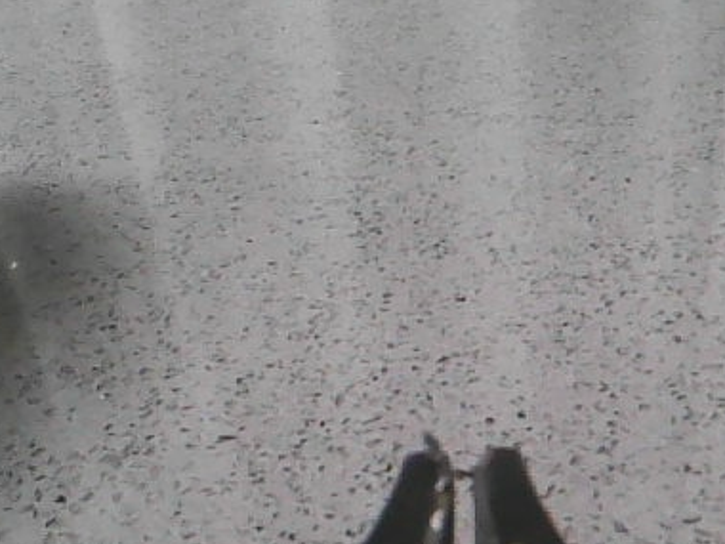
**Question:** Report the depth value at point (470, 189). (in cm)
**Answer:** 30.5 centimetres

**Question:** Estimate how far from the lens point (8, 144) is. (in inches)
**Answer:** 14.6 inches

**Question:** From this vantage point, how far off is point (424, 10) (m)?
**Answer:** 0.473 metres

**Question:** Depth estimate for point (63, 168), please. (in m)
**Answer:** 0.347 metres

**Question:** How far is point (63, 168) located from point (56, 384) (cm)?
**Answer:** 13.0 centimetres

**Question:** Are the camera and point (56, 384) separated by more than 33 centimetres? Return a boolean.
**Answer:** False

